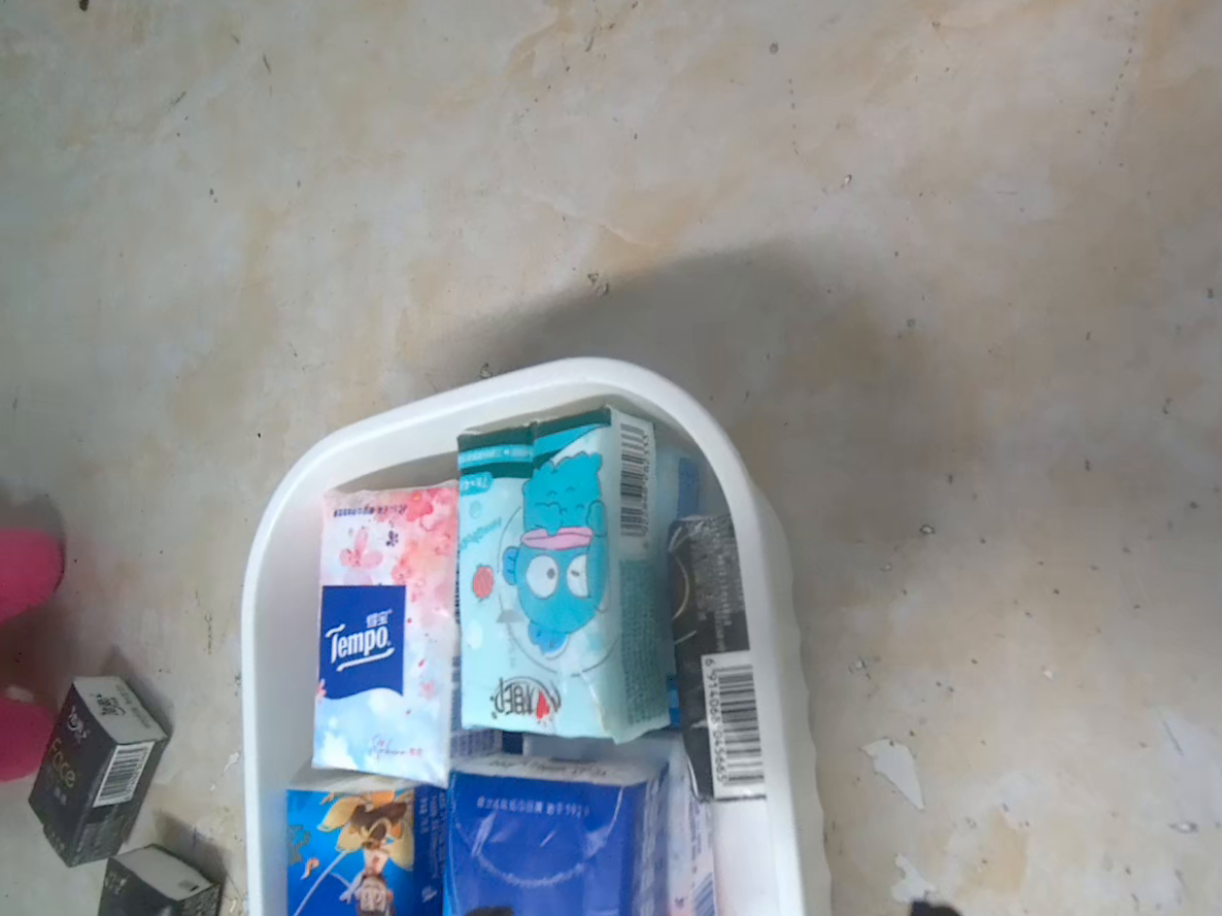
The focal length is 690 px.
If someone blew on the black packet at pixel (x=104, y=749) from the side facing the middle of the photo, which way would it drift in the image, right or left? left
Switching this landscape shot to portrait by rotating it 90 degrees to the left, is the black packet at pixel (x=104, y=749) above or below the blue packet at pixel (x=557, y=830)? below
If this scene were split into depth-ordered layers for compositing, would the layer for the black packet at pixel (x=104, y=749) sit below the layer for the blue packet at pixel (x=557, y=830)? yes
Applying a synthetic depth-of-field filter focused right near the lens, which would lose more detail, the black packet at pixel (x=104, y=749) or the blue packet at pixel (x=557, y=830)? the black packet
